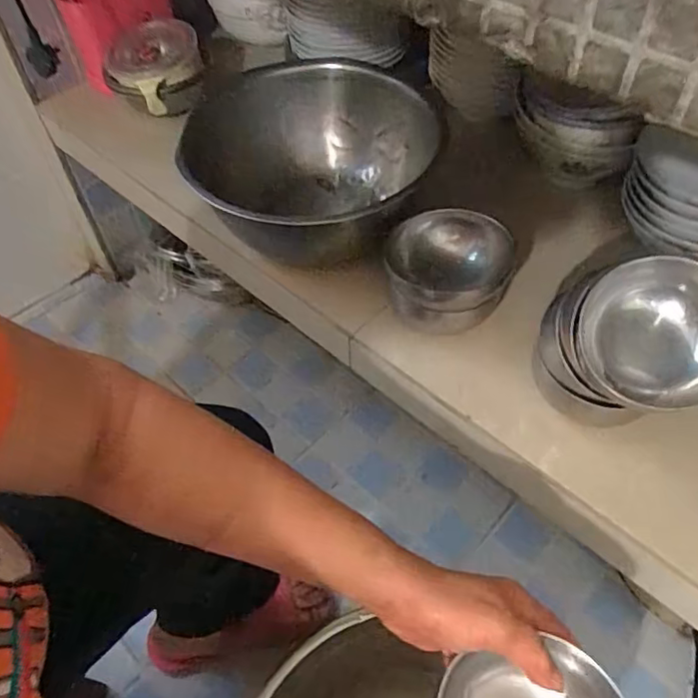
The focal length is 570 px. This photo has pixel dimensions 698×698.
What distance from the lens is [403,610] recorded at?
0.341 m

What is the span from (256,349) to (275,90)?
47.9 cm

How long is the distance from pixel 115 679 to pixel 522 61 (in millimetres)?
808

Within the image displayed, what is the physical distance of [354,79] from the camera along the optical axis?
66.8cm

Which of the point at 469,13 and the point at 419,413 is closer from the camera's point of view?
the point at 469,13

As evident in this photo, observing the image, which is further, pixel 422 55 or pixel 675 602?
pixel 422 55

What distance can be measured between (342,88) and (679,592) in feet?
2.029

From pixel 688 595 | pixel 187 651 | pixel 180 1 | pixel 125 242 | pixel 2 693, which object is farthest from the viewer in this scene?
pixel 125 242

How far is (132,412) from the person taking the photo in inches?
13.92

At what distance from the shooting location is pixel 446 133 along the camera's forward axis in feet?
2.102

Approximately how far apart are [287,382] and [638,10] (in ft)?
2.763

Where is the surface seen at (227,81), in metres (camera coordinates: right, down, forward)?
(-0.160, -0.351, 0.753)

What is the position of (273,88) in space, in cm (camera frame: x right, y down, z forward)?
(-9.4, -32.4, 71.4)

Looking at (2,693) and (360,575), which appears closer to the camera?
(2,693)

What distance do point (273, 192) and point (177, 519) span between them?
21.05 inches

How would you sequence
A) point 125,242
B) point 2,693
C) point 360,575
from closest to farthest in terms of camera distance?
point 2,693
point 360,575
point 125,242

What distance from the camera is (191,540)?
0.376 m

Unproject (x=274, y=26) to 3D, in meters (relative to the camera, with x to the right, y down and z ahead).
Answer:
(-0.112, -0.483, 0.860)

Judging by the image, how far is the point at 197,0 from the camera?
903 mm

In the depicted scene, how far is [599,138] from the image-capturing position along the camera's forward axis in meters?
0.605

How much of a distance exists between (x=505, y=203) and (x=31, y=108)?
73.6cm

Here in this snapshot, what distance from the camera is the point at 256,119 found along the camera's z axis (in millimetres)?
748

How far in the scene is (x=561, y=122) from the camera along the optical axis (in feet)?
1.994
